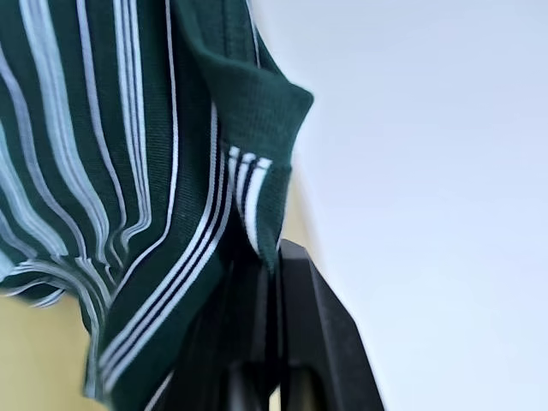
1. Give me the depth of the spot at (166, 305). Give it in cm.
around 8.7 cm
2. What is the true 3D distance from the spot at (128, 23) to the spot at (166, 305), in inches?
around 4.0 in
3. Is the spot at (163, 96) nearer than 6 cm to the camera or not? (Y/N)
N
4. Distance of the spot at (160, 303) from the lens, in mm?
around 88 mm
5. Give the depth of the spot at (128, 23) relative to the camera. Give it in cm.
around 9.4 cm
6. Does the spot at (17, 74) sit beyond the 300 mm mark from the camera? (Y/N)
N
